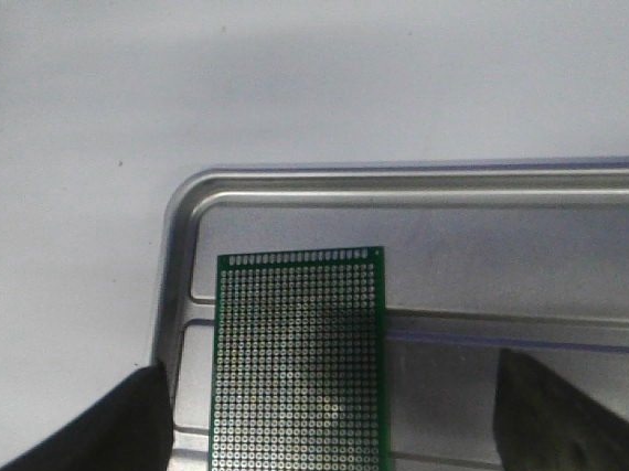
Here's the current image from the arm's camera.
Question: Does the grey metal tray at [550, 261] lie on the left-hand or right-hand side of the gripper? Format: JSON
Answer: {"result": "right"}

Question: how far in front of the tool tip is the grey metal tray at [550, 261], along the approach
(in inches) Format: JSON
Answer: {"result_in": 2.6}

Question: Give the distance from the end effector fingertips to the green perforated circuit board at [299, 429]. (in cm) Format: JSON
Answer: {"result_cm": 6.8}

